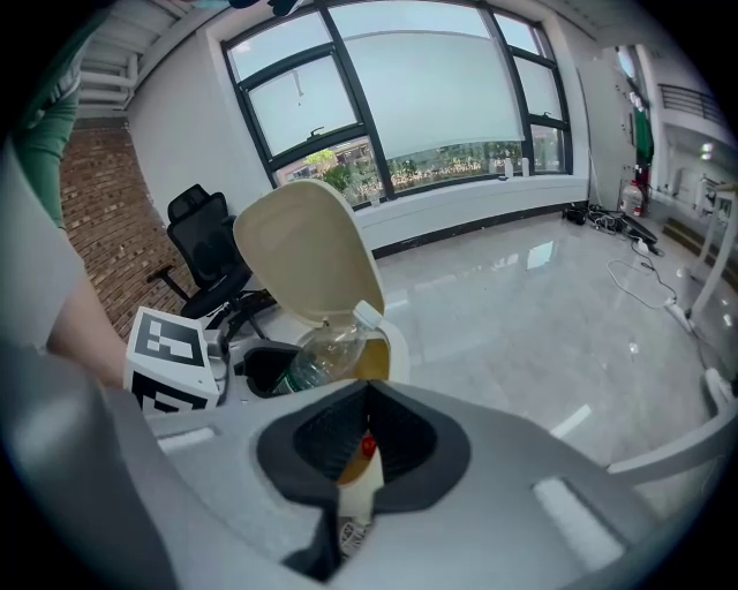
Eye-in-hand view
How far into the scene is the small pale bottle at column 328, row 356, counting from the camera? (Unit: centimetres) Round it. 17 centimetres
